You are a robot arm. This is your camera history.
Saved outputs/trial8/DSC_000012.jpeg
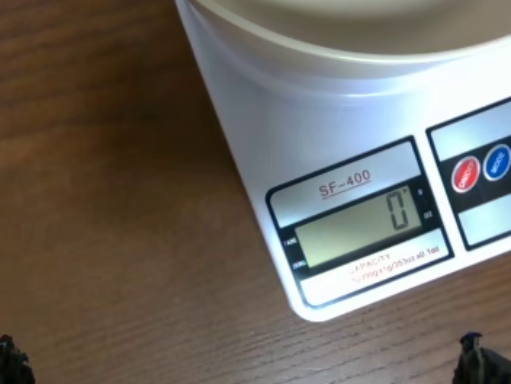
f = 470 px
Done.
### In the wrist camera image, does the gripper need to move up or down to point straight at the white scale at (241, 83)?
up

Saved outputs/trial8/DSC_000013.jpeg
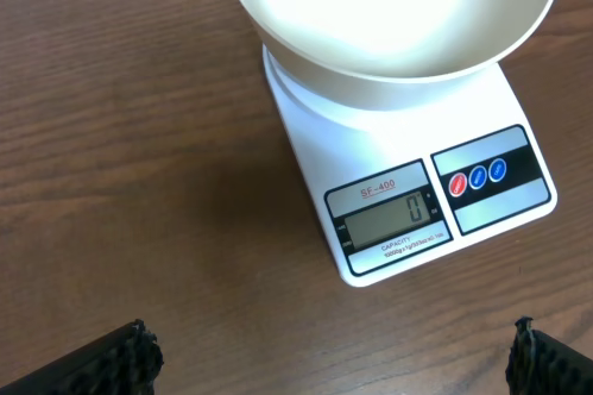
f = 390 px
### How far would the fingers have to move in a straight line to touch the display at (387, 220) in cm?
15.0

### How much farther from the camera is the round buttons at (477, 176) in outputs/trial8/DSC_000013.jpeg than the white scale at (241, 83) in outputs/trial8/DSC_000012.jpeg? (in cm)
4.8

